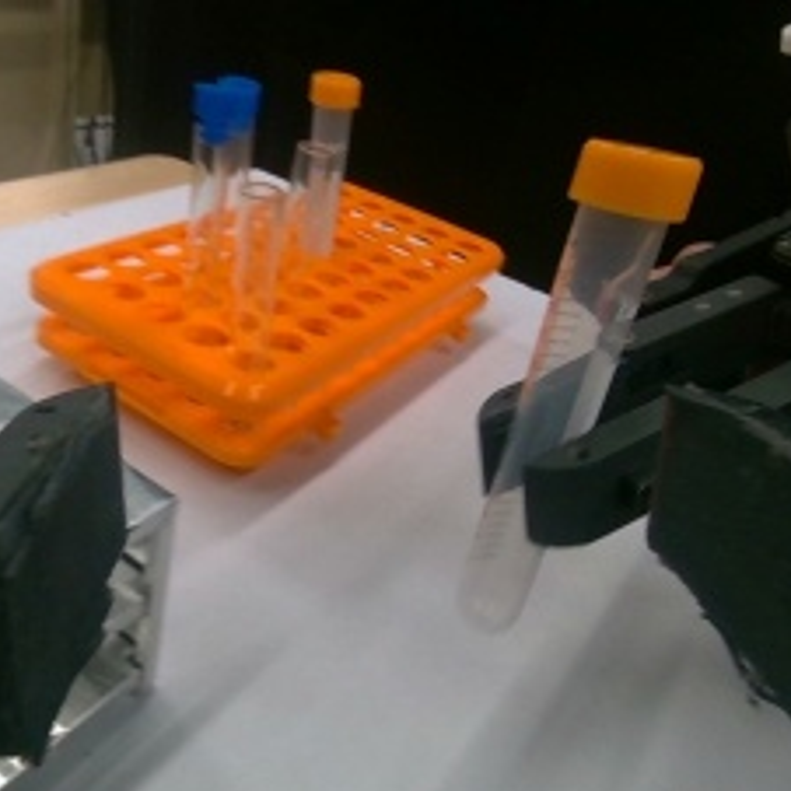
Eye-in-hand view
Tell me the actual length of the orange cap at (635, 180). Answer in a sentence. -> Physically, the orange cap at (635, 180) is about 2.1 centimeters in length.
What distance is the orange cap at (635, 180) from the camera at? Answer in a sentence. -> The camera is separated from the orange cap at (635, 180) by 13.6 centimeters.
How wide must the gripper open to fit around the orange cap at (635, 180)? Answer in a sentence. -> The estimated width of the orange cap at (635, 180) is 1.2 centimeters.
